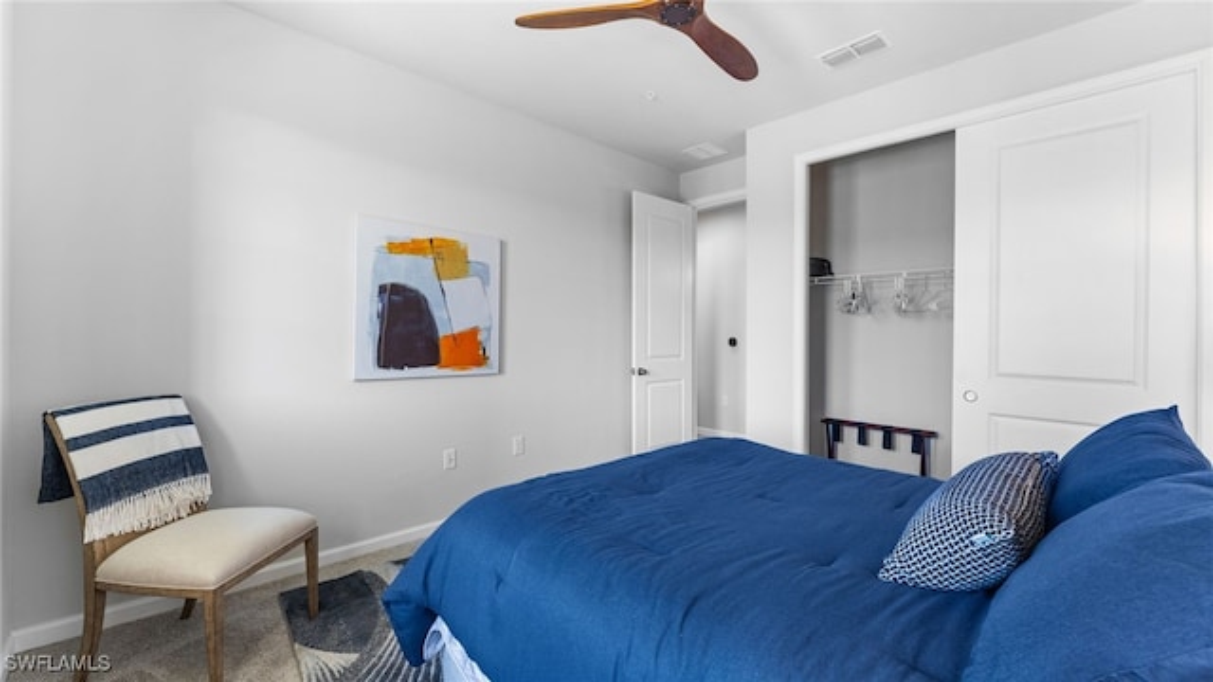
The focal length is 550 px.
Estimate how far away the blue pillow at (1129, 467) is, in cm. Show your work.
Opposite edges: (1047, 528), (1212, 464)
Actual size ≈ 35.3 cm
Size in the image = √((1212 - 1047)² + (528 - 464)²) = 177 px
Depth = focal length · actual size / size in the image = 550 · 35.3 / 177 = 109.7 cm
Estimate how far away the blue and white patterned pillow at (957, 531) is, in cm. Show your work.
Opposite edges: (1049, 451), (921, 589)
Actual size ≈ 35.3 cm
Size in the image = √((1049 - 921)² + (589 - 451)²) = 188 px
Depth = focal length · actual size / size in the image = 550 · 35.3 / 188 = 103.3 cm
